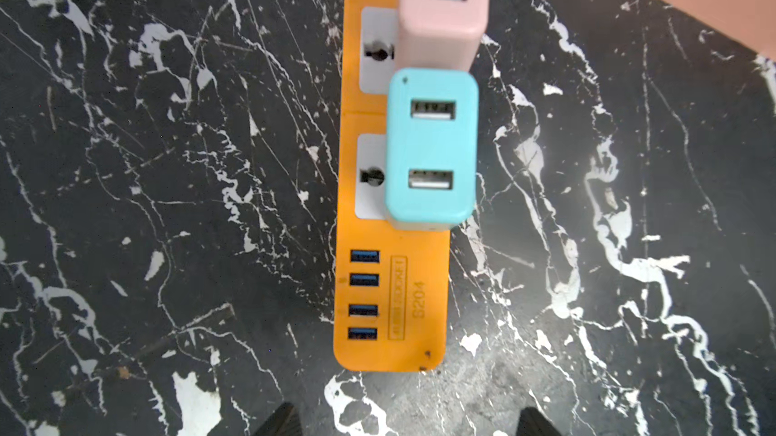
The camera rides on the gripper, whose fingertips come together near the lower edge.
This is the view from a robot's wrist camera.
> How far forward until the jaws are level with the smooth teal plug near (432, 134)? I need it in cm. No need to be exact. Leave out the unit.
2
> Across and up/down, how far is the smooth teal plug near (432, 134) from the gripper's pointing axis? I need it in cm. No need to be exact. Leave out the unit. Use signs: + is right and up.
[1, 8]
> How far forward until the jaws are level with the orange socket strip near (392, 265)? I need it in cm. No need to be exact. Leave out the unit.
5
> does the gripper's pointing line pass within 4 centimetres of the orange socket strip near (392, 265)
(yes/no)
Yes.
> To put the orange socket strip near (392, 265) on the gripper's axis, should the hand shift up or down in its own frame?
up
